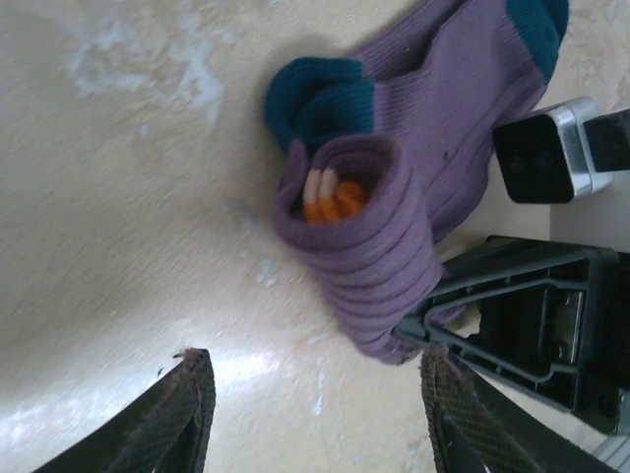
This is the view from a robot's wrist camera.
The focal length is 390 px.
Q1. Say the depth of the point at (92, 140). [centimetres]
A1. 10.3 centimetres or so.

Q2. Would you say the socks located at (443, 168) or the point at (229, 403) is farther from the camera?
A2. It would be the socks located at (443, 168).

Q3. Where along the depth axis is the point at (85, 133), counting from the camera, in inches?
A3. Its depth is about 4.0 inches.

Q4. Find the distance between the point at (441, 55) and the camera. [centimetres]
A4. The camera is 16.6 centimetres from the point at (441, 55).

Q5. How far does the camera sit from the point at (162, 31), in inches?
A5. Around 4.3 inches.

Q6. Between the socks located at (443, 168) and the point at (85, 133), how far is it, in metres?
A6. I get 0.144 metres.

